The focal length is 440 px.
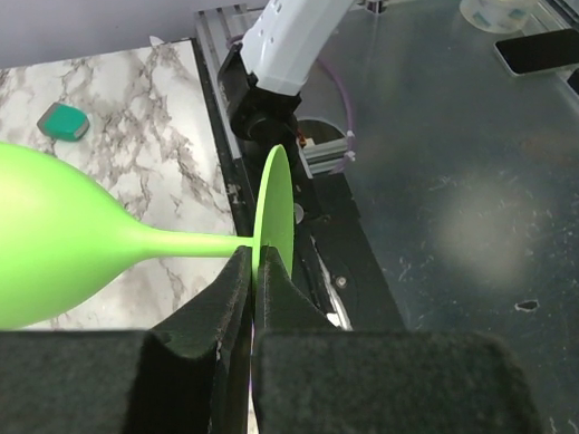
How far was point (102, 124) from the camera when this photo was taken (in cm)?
57.3

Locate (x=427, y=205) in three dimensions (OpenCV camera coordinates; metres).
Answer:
(0.166, -0.014, 0.530)

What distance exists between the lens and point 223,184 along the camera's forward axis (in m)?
0.53

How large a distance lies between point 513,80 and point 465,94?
8.5cm

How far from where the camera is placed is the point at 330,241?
498mm

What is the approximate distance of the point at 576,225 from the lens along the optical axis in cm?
52.6

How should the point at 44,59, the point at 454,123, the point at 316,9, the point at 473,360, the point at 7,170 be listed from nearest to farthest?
the point at 473,360, the point at 7,170, the point at 316,9, the point at 454,123, the point at 44,59

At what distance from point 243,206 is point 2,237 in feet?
1.24

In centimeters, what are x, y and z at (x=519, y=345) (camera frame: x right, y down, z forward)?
(23.4, 13.0, 45.2)

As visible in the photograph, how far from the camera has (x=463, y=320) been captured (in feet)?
1.51

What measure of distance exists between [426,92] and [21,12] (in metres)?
0.59

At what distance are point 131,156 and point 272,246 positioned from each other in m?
0.45

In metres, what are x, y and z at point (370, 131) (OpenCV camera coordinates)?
(0.109, -0.115, 0.586)

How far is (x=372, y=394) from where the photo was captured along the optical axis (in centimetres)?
3.1

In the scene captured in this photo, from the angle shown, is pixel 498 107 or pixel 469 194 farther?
pixel 498 107

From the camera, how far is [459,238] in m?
0.51

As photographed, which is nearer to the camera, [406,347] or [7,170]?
[406,347]

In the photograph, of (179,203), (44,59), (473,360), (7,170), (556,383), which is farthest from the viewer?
(44,59)

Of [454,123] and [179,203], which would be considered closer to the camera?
[179,203]

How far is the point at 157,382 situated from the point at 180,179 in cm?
51.4

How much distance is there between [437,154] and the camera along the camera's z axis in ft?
1.87

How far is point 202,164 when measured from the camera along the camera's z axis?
1.794 feet

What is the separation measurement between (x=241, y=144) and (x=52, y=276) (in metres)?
0.41
